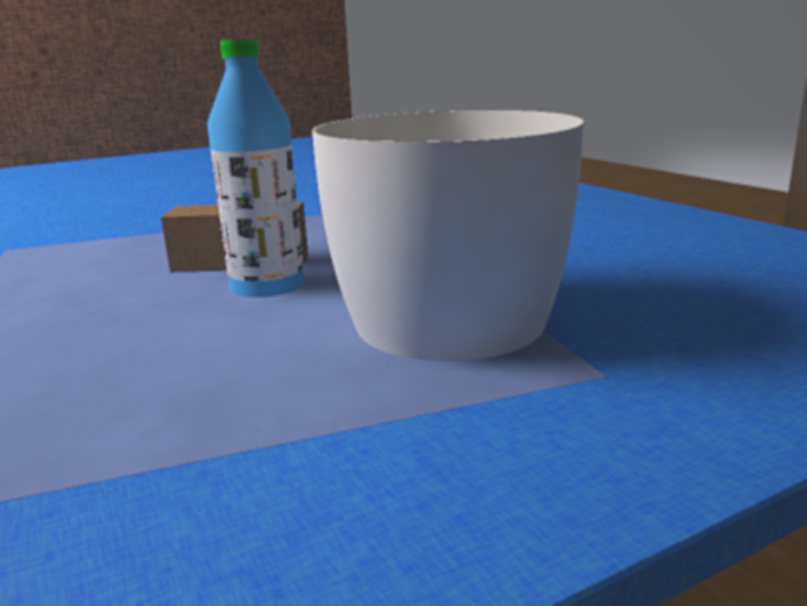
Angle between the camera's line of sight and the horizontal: 21 deg
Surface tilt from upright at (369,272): 9 deg
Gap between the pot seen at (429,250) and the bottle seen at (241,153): 64 mm
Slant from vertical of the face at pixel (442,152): 0 deg
